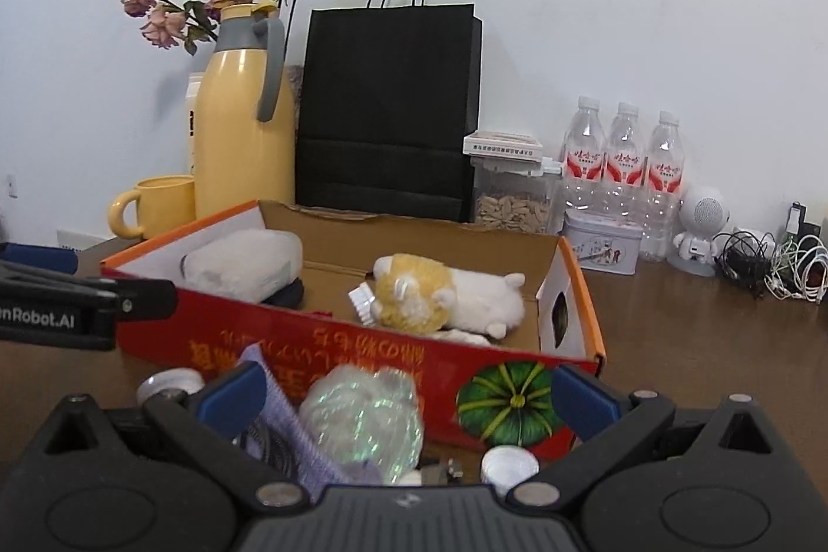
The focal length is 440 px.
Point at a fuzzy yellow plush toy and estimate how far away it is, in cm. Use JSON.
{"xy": [414, 290], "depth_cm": 27.6}
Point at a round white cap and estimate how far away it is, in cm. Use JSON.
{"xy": [505, 466], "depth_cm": 20.4}
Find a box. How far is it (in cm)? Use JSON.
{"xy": [603, 243], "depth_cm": 52.1}
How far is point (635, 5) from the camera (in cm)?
52.1
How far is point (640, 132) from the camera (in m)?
0.57
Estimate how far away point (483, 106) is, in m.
0.64
